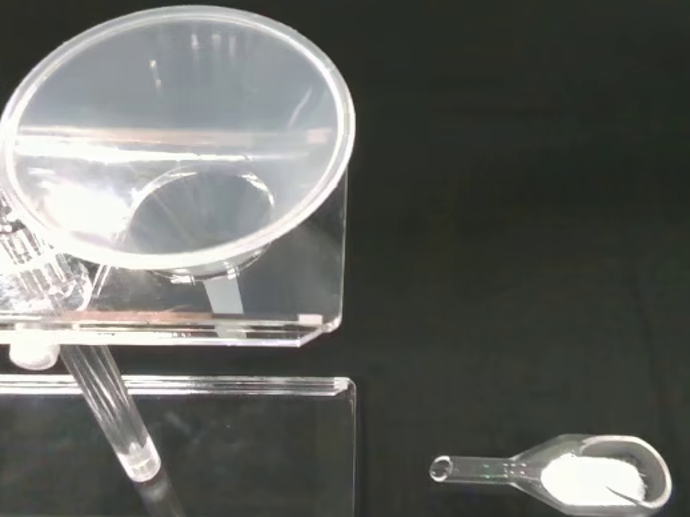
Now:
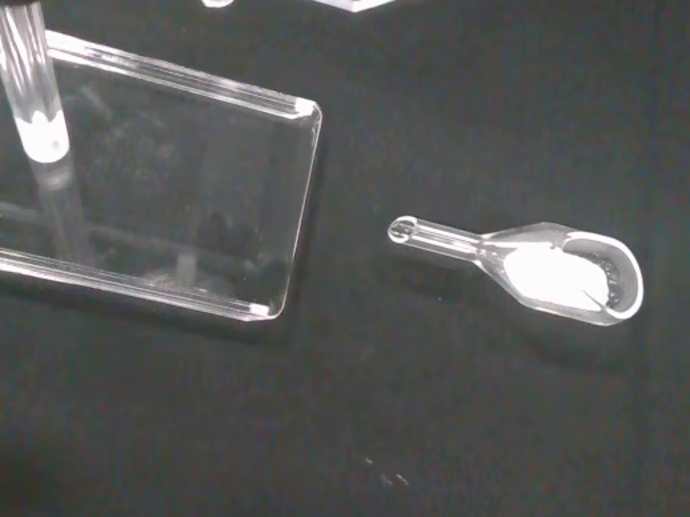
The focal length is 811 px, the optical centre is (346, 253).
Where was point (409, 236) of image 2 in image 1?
[447, 474]
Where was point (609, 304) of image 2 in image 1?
[644, 496]
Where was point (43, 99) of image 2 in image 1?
[133, 431]
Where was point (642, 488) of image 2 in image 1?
out of view
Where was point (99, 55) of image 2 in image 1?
[172, 384]
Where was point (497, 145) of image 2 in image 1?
[511, 374]
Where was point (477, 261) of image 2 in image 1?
[513, 483]
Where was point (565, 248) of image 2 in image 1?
[586, 454]
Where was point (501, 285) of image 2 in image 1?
[541, 500]
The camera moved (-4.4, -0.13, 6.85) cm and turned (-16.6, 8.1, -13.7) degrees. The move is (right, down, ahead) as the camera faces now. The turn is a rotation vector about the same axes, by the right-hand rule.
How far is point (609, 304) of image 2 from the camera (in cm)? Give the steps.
In image 1: (644, 496)
Lens distortion: small
Without the rotation = (644, 496) rotated by (16.6, -8.1, 13.7) degrees = (475, 296)
Shift in x = 475 - 609 = -134 px
Pixels from centre = 475 - 346 = 129 px
Depth = (focal length * move right - pixels from centre * move ahead) / shift = (811 * (-4.4) - 129 * 6.85) / (-134) = (-3568.4 - 883.65) / (-134) = -4452.05 / (-134) = 33.2 cm
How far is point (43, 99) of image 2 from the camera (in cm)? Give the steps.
In image 1: (133, 431)
Lens distortion: small
Without the rotation = (133, 431) rotated by (16.6, -8.1, 13.7) degrees = (-1, 126)
Shift in x = -1 - 43 = -44 px
Pixels from centre = -1 - 346 = -347 px
Depth = (focal length * move right - pixels from centre * move ahead) / shift = (811 * (-4.4) - (-347) * 6.85) / (-44) = (-3568.4 - (-2376.95)) / (-44) = -1191.45 / (-44) = 27.1 cm
